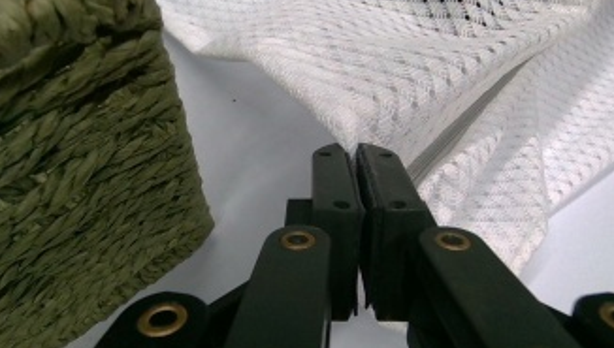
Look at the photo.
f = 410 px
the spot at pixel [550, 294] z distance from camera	16 cm
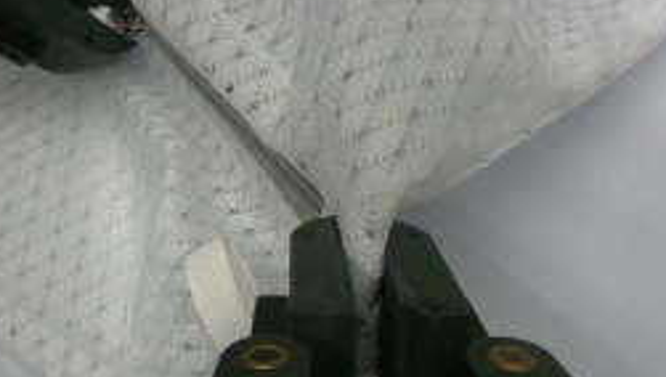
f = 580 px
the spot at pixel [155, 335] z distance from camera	12 cm
